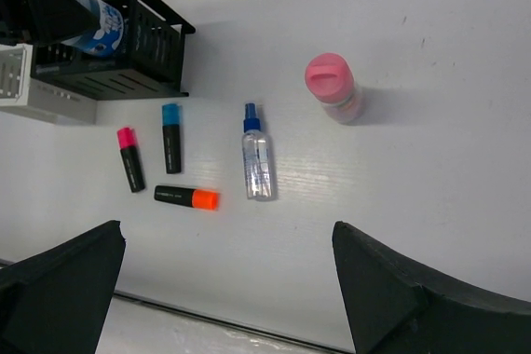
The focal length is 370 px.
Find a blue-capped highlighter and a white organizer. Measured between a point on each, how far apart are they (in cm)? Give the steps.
Blue-capped highlighter: pixel (171, 131), depth ≈ 54.4 cm
White organizer: pixel (45, 97), depth ≈ 54.3 cm
Gap in the image plane ≈ 19.8 cm
Depth gap = 54.4 - 54.3 = 0.1 cm
Total distance = √(gap in the image plane² + depth gap²) = √(19.8² + 0.1²) = 19.8 cm
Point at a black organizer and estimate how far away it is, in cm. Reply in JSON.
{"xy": [144, 68], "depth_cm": 46.6}
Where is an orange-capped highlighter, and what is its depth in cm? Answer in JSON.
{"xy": [197, 198], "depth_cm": 51.6}
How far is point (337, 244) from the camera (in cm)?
14.1
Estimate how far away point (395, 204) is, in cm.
42.2
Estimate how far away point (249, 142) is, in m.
0.488
